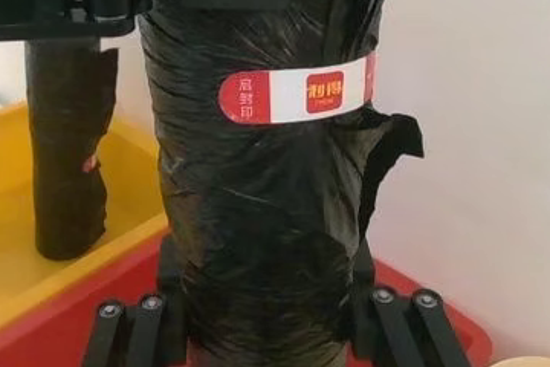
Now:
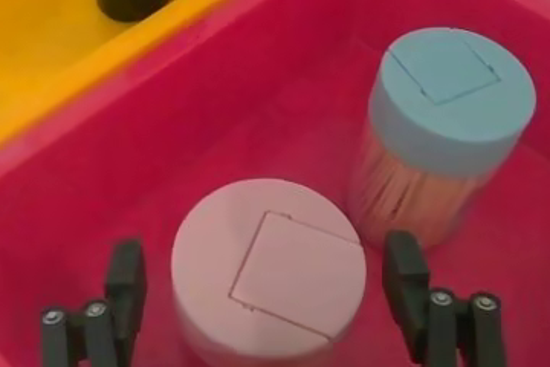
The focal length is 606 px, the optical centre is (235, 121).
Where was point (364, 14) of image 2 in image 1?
hidden
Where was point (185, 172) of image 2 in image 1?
out of view
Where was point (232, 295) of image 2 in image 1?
out of view
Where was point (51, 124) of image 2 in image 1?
[2, 335]
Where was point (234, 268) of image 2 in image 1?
out of view
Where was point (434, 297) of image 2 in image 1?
on the gripper
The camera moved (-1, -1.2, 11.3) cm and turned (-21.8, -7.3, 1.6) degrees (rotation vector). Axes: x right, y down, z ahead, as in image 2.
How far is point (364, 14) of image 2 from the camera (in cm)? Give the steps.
In image 1: hidden, so can't triangulate
Depth by eye ≈ 30.4 cm
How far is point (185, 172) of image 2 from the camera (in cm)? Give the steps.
In image 1: out of view, so can't triangulate
Depth by eye ≈ 26.5 cm
